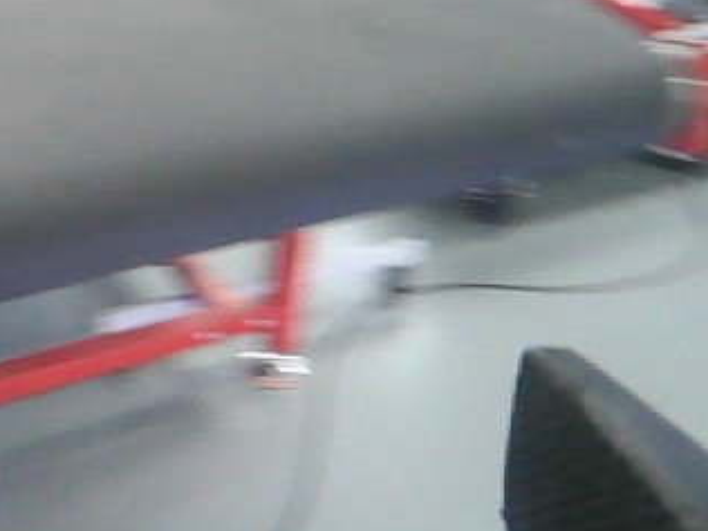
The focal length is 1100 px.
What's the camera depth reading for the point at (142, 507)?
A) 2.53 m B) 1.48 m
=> B
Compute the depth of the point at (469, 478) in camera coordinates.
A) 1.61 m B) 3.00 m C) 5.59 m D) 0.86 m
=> A
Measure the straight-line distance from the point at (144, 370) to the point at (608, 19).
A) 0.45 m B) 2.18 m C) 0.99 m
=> C
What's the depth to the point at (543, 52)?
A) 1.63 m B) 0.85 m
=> B
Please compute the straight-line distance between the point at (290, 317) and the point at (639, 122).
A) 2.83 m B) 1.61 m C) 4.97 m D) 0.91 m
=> D
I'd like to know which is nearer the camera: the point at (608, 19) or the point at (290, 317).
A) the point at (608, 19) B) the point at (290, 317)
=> A
